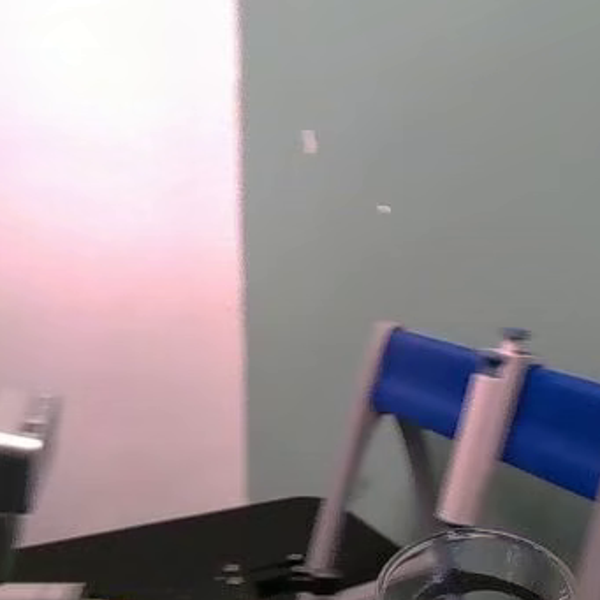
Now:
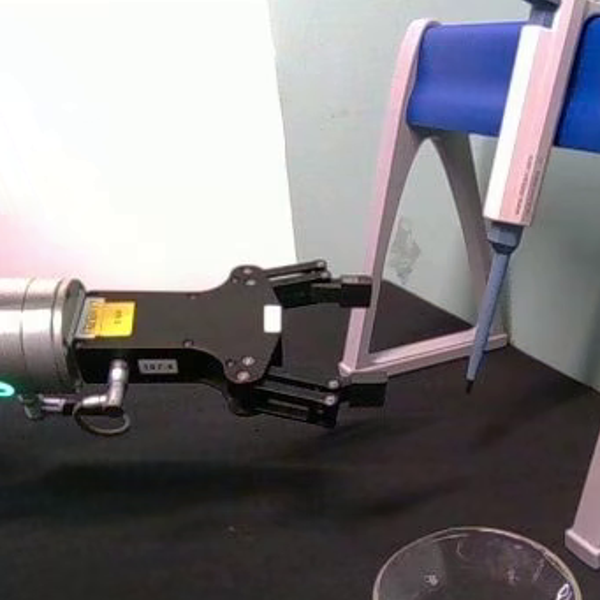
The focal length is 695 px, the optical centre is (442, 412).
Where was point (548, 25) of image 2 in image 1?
[497, 376]
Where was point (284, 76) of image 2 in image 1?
[252, 307]
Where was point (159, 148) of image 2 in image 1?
[128, 365]
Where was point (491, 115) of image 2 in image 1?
[445, 419]
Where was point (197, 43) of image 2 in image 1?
[176, 278]
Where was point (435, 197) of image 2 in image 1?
[388, 442]
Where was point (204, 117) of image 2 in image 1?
[175, 339]
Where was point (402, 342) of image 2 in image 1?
[360, 581]
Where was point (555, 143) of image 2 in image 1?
[500, 459]
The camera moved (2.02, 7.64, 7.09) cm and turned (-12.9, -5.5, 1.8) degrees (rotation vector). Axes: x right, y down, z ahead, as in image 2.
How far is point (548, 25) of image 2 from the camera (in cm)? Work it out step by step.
In image 1: (497, 376)
Lens distortion: small
Without the rotation = (497, 376) rotated by (12.9, 5.5, -1.8) degrees = (565, 210)
Disparity in y = 210 - 25 = 185 px
Pixels from centre = 210 - 412 = -202 px
Depth = (focal length * move down - pixels from centre * move ahead) / disparity = (695 * 7.64 - (-202) * 7.09) / 185 = (5309.8 - (-1432.18)) / 185 = 6741.98 / 185 = 36.4 cm
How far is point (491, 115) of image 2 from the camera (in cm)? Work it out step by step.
In image 1: (445, 419)
Lens distortion: small
Without the rotation = (445, 419) rotated by (12.9, 5.5, -1.8) degrees = (511, 259)
Disparity in y = 259 - 115 = 144 px
Pixels from centre = 259 - 412 = -153 px
Depth = (focal length * move down - pixels from centre * move ahead) / disparity = (695 * 7.64 - (-153) * 7.09) / 144 = (5309.8 - (-1084.77)) / 144 = 6394.57 / 144 = 44.4 cm
